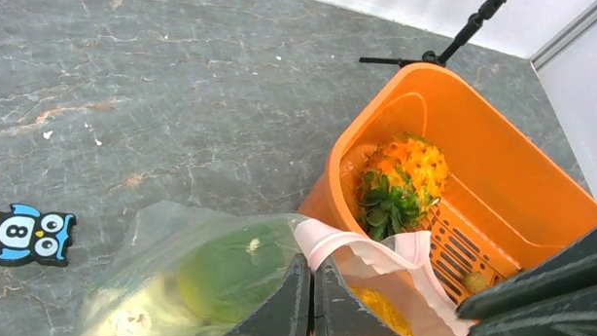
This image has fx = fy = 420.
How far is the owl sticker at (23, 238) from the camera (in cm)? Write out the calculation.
Actual size: about 5.3 cm
Endpoints: (19, 264), (30, 206)
Apparent size = sqrt((30 - 19)^2 + (264 - 206)^2) = 59 px
Depth = focal length * actual size / apparent size = 420 * 5.3 / 59 = 37.7 cm
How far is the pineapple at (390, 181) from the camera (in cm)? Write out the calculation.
Actual size: about 8.8 cm
Endpoints: (367, 164), (426, 209)
Apparent size = sqrt((426 - 367)^2 + (209 - 164)^2) = 74 px
Depth = focal length * actual size / apparent size = 420 * 8.8 / 74 = 49.9 cm
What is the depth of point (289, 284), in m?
0.113
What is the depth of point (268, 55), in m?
0.609
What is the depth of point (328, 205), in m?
0.361
